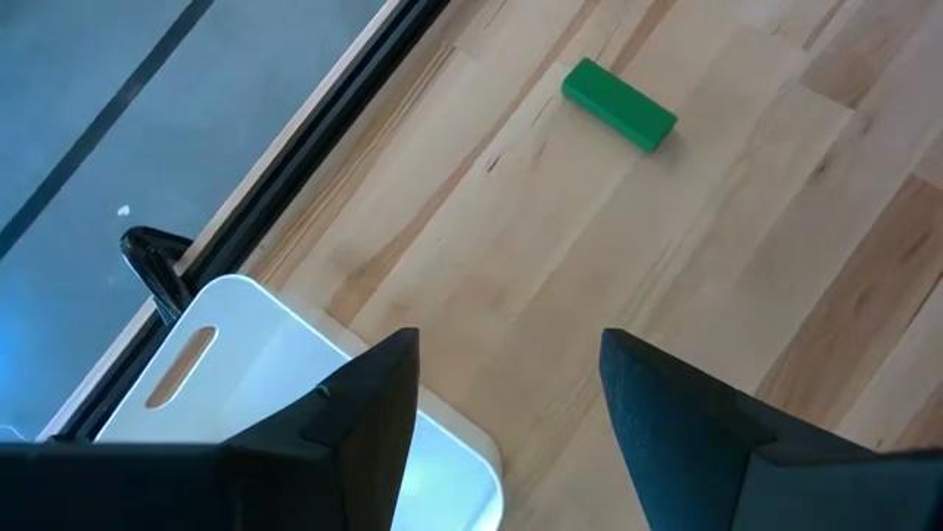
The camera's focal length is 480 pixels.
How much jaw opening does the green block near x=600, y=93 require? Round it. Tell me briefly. Looks like 3 centimeters.
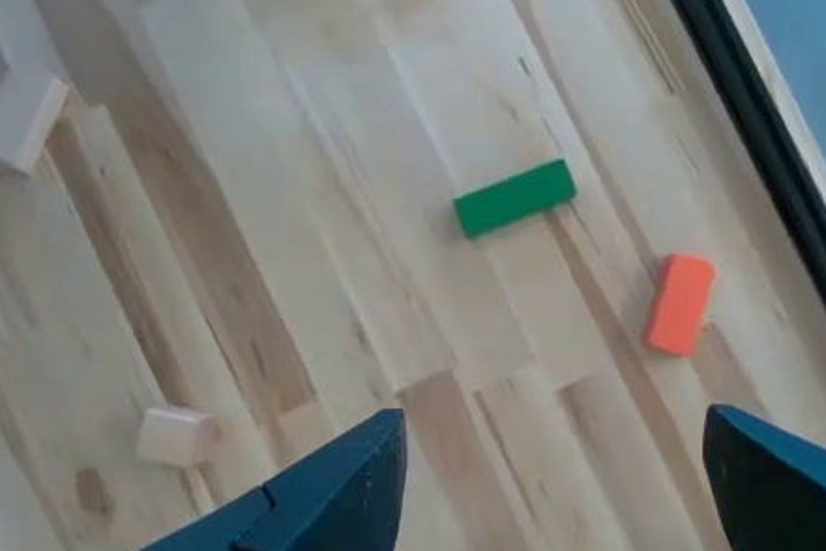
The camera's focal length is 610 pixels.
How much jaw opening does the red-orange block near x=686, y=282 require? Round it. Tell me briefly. Looks like 3 centimeters.
